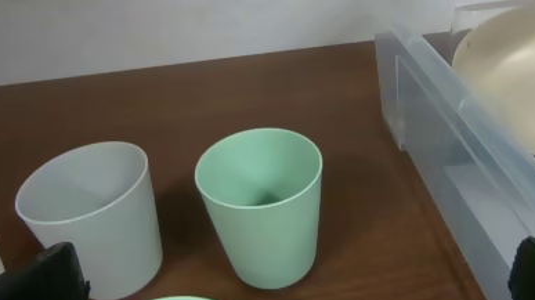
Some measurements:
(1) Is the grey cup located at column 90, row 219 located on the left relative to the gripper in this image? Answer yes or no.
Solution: yes
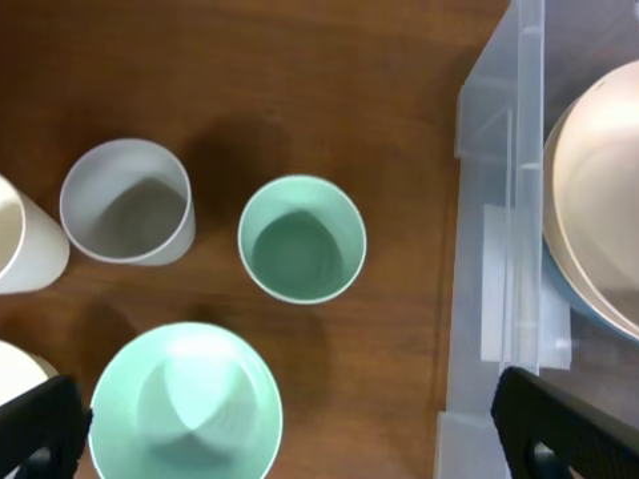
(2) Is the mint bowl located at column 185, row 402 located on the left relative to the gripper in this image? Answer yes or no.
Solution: yes
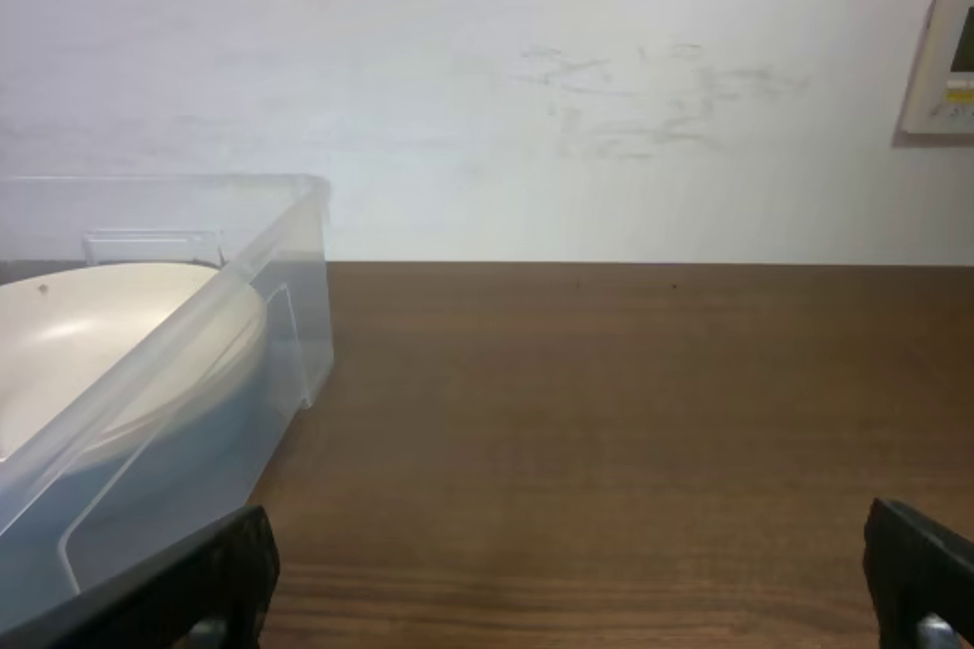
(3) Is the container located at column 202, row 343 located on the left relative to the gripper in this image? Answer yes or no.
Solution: yes
